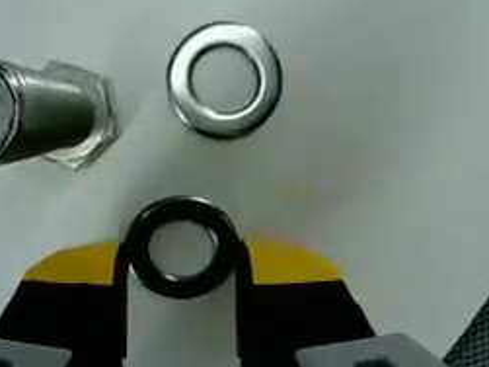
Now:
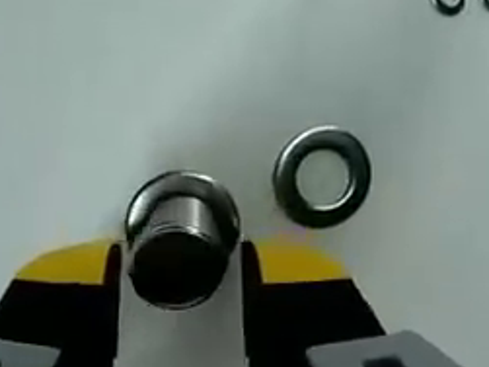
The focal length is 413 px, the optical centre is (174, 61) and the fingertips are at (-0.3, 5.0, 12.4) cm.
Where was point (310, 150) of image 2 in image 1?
[208, 50]
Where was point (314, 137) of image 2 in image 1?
[214, 37]
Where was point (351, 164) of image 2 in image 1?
[259, 69]
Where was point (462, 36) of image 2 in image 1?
out of view
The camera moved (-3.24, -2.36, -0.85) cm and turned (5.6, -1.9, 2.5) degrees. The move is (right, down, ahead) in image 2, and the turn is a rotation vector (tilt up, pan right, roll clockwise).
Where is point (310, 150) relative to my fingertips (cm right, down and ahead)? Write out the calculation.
Match in image 1: (208, 50)
Lens distortion: too large to triangulate
Estimated depth ~ 14.1 cm
Right of the camera ~ 4.9 cm
Down from the camera ~ 3.2 cm
Offset = (right, down, depth) - fingertips = (4.9, 3.2, 14.1) - (-0.3, 5.0, 12.4) = (5.2, -1.8, 1.7) cm
Between the fingers? no
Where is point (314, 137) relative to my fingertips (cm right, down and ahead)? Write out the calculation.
Match in image 1: (214, 37)
Lens distortion: too large to triangulate
Estimated depth ~ 14.2 cm
Right of the camera ~ 5.1 cm
Down from the camera ~ 2.8 cm
Offset = (right, down, depth) - fingertips = (5.1, 2.8, 14.2) - (-0.3, 5.0, 12.4) = (5.4, -2.2, 1.8) cm
Between the fingers? no
